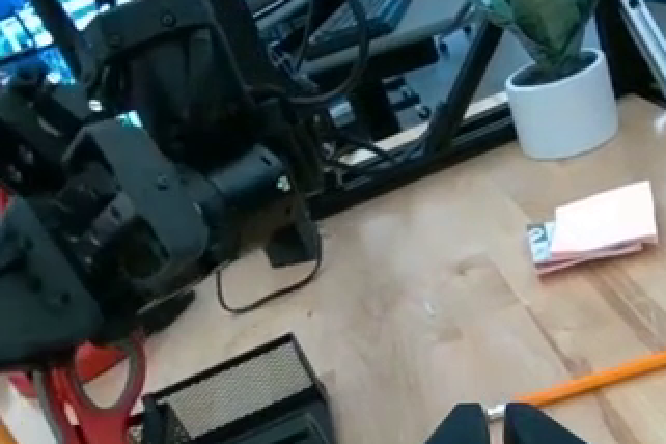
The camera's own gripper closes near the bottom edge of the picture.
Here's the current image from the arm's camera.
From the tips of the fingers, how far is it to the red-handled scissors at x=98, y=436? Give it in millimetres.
~231 mm
